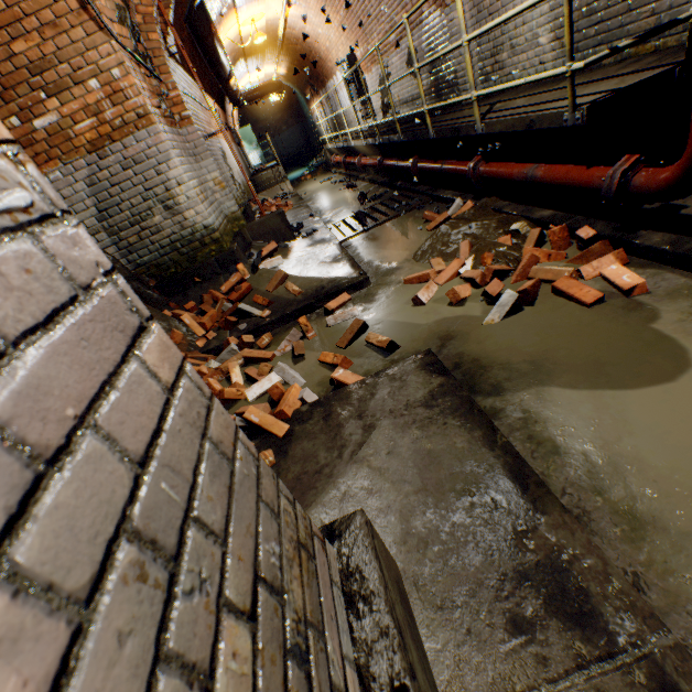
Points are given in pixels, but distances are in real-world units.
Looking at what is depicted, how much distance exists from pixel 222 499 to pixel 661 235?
3.17 m

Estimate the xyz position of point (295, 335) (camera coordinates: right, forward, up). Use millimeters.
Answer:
(-484, 3404, 101)

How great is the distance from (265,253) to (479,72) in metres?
4.45

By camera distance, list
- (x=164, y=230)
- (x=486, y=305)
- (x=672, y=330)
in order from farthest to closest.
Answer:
(x=164, y=230)
(x=486, y=305)
(x=672, y=330)

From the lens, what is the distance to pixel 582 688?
3.09 ft

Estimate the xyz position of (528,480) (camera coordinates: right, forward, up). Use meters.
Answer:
(0.74, 1.44, -0.55)

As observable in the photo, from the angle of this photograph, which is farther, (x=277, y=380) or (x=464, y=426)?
(x=277, y=380)

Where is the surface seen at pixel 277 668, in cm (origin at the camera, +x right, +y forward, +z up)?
(-10, 51, -47)

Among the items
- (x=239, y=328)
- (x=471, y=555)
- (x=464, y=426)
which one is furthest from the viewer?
(x=239, y=328)

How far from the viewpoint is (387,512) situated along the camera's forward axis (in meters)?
1.49

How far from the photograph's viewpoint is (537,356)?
2139 millimetres

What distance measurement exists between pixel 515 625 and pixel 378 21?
10.5 metres

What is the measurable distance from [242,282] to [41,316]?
443cm

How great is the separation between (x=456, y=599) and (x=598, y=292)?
6.86 feet

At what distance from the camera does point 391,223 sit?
549 cm

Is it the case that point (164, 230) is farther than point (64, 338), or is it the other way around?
point (164, 230)

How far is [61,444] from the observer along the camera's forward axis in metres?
0.34

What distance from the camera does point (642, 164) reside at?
2.41 metres

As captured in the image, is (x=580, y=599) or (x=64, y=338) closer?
(x=64, y=338)

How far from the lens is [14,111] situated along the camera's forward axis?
12.1ft

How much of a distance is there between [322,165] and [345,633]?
18.5 metres

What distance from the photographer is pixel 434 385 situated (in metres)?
2.08

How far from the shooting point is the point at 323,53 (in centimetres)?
1234
